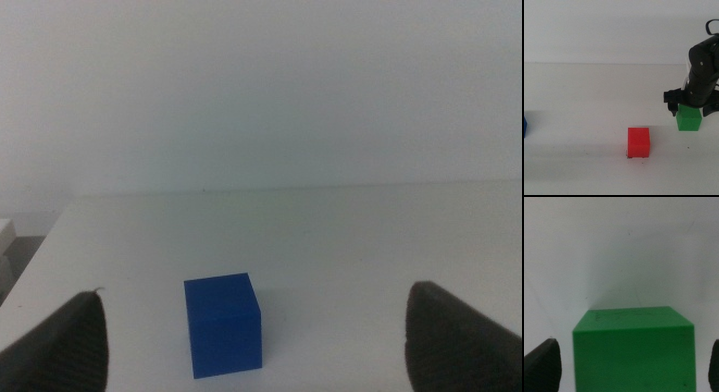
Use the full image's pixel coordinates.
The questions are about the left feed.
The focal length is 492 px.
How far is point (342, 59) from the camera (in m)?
0.566
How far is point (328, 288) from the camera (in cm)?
44.5
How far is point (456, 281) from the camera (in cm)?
44.7
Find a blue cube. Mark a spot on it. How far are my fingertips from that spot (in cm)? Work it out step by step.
Where the fingertips would meet: at (255, 325), depth ≈ 11.9 cm
Blue cube: at (222, 325), depth ≈ 32.8 cm
Forward = object depth − fingertip depth = 32.8 − 11.9 = 20.9 cm
Right of the fingertips ≈ -1.5 cm
Down from the fingertips ≈ 5.4 cm
Distance = √(forward² + right² + down²) = √(20.9² + (-1.5)² + 5.4²) = 21.6 cm
